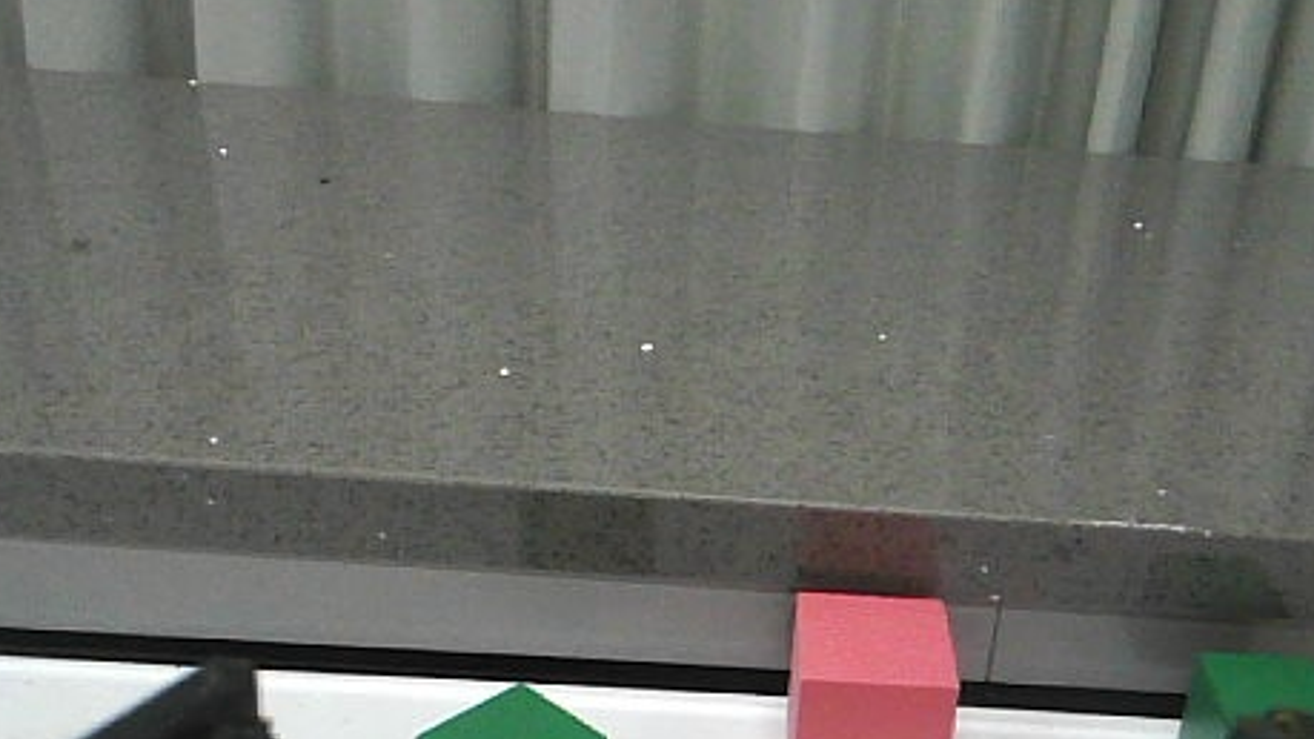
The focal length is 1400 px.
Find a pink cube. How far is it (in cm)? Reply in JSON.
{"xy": [871, 657], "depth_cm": 52.7}
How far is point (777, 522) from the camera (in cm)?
56.4
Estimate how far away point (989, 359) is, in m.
0.71
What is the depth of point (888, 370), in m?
0.69
